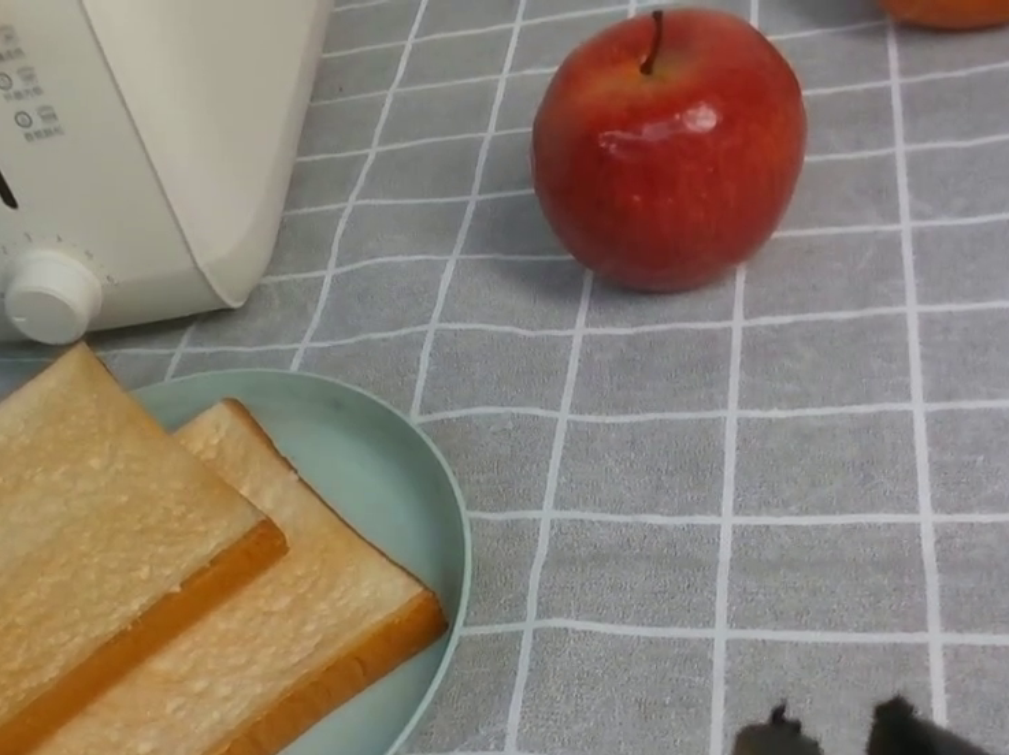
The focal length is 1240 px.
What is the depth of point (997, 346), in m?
0.347
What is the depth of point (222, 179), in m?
0.406
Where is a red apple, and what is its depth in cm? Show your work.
Location: (670, 121)
Endpoints: (531, 150), (804, 150)
Size in the image = 804 - 531 = 273 px
Actual size: about 7.8 cm
Depth = focal length * actual size / size in the image = 1240 * 7.8 / 273 = 35.4 cm
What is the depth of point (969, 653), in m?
0.291
